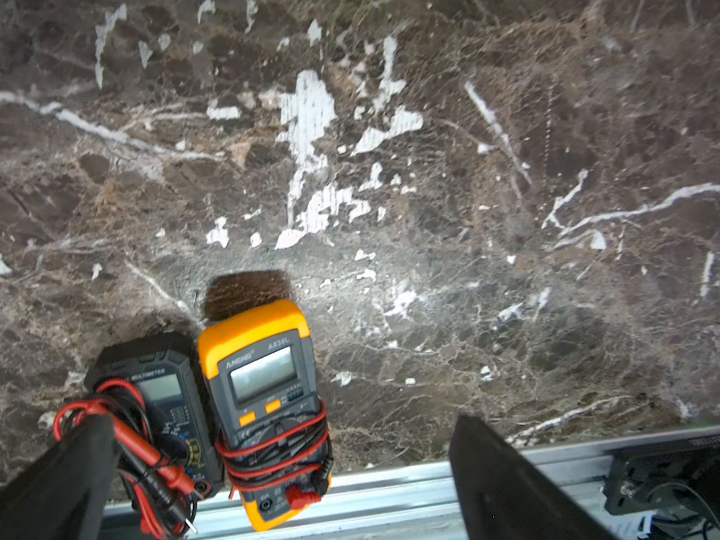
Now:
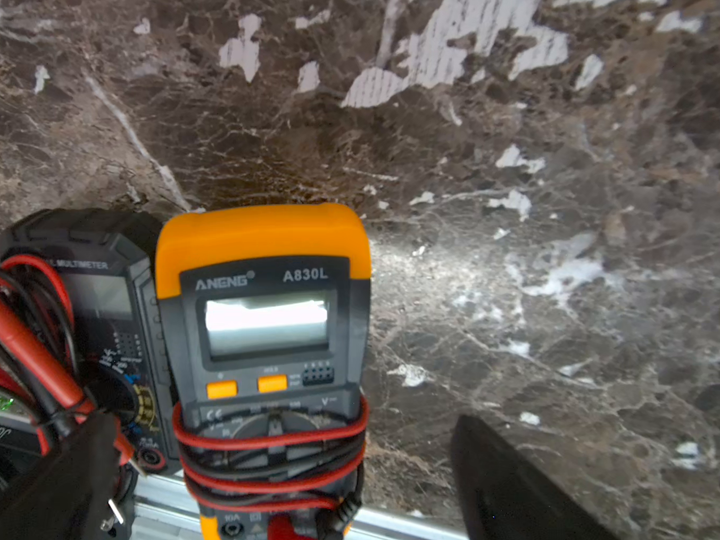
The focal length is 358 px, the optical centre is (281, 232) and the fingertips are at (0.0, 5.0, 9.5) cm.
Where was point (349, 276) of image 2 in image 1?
[300, 336]
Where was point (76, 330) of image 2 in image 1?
[149, 416]
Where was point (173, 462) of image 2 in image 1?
[216, 484]
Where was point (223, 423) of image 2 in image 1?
[251, 437]
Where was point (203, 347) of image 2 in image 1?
[233, 397]
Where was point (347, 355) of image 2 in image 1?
[307, 377]
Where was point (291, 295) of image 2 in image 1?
[273, 354]
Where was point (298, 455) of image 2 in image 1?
[294, 442]
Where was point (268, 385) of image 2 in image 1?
[270, 408]
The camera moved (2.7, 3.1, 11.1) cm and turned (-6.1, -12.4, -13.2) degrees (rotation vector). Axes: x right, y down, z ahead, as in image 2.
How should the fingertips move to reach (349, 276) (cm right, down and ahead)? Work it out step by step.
Same point in image 1: (300, 336)
Lens distortion: small, but non-square pixels can throw off triangulation
Depth by eye ≈ 11.3 cm
Right of the camera = (x - centre x) · depth / focal length = (349 - 281) · 11.3 / 358 = 2.1 cm
Down from the camera = (y - centre y) · depth / focal length = (276 - 232) · 11.3 / 358 = 1.4 cm
From the fingertips = (right, down, depth) - fingertips = (2.1, 1.4, 11.3) - (0.0, 5.0, 9.5) = (2.1, -3.6, 1.8) cm
Would closing now pinch that exact spot? no
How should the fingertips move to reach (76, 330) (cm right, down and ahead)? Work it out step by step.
Same point in image 1: (149, 416)
Lens distortion: small
Corrected for the turn = (149, 416) rotated by (6.1, 12.4, 13.2) degrees = (205, 338)
Disparity in x = 205 - 76 = 129 px
Pixels from centre = 205 - 281 = -76 px
Depth = (focal length · move right - pixels from centre · move ahead) / disparity = (358 · 2.7 - (-76) · 11.1) / 129 = (966.6 - (-843.6)) / 129 = 1810.2 / 129 = 14.0 cm
Right of the camera ≈ -8.0 cm
Down from the camera ≈ 3.6 cm
From the fingertips = (right, down, depth) - fingertips = (-8.0, 3.6, 14.0) - (0.0, 5.0, 9.5) = (-8.0, -1.4, 4.5) cm
Would closing now pinch that exact spot? no
